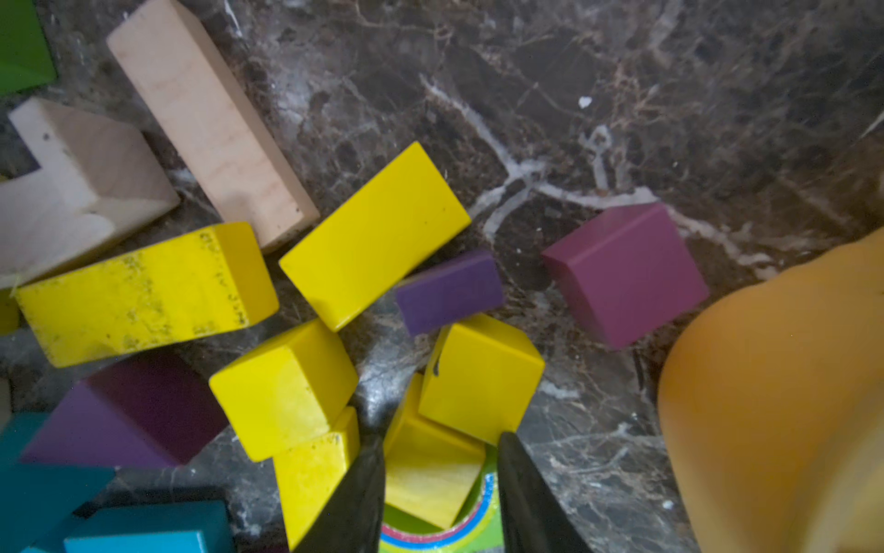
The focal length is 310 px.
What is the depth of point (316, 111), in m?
0.111
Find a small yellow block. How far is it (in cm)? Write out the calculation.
Pixel: (431, 483)
Edge pixels: (388, 432), (478, 475)
Span in the image = sqrt((478 - 388)^2 + (475 - 432)^2) = 100 px
Physical span: about 3.1 cm
Distance = focal length * physical span / span in the image = 310 * 3.1 / 100 = 9.6 cm
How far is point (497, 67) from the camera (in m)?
0.107
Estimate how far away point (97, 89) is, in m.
0.111
